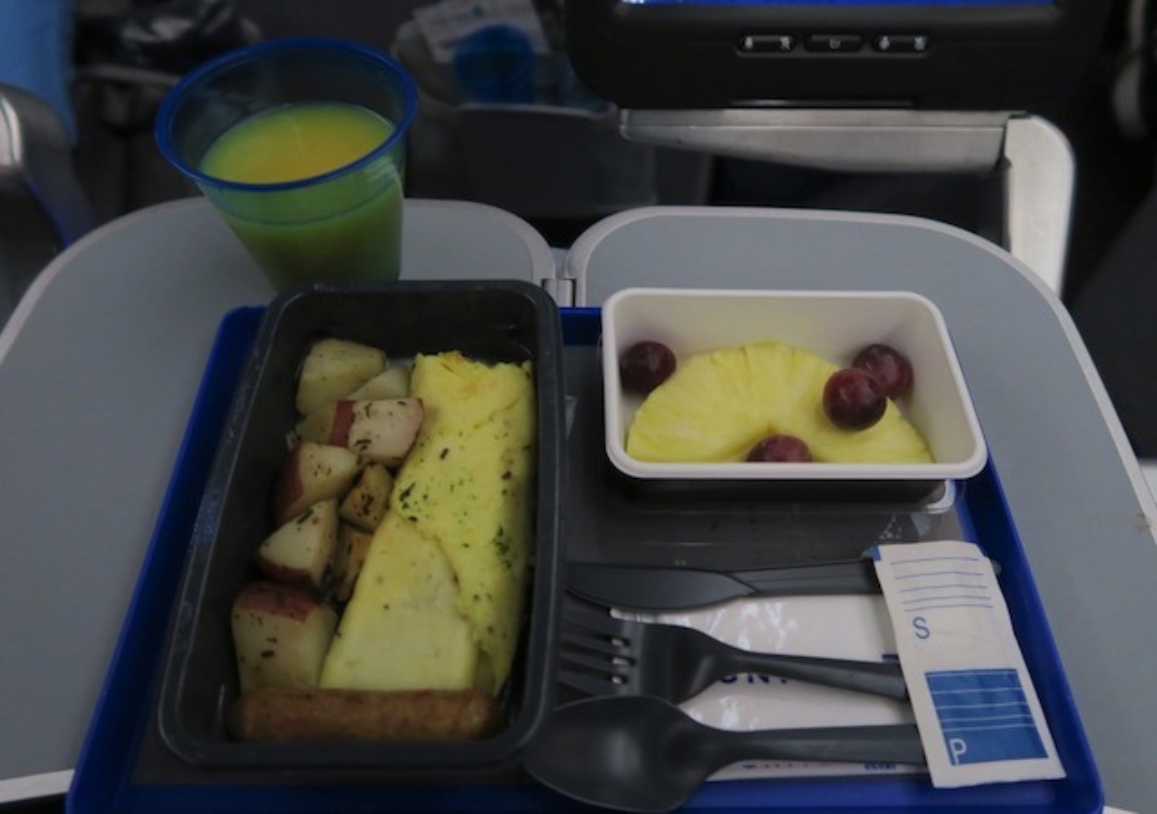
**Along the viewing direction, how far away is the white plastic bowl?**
I'd say 17.4 inches.

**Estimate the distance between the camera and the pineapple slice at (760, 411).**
16.4 inches, roughly.

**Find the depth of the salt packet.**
14.5 inches, roughly.

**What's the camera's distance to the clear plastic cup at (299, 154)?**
Somewhere near 18.0 inches.

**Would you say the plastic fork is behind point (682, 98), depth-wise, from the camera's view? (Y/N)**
N

